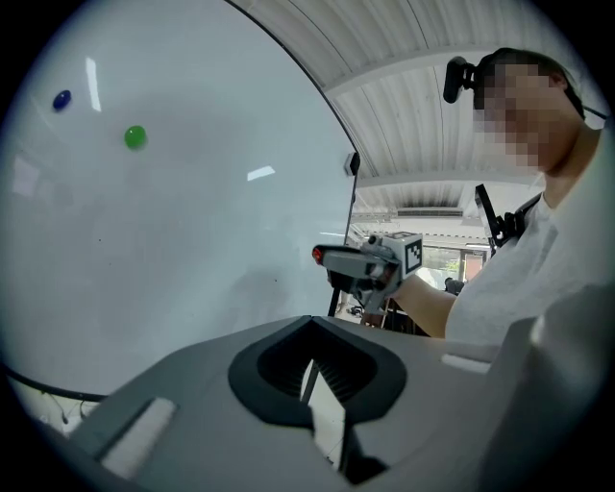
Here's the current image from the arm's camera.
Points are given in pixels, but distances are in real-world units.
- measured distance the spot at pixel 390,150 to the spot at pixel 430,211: 6 ft.
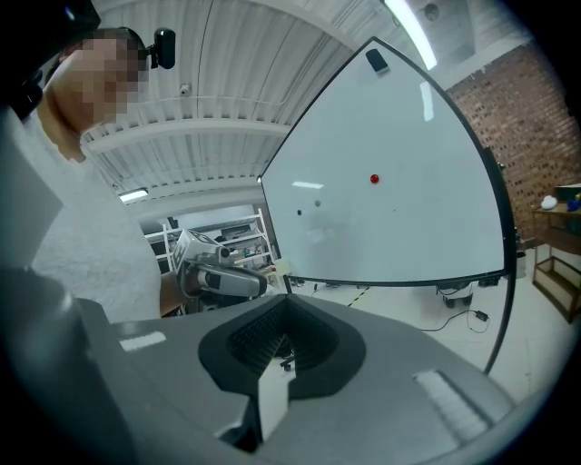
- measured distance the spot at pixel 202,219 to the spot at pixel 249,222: 5 ft.
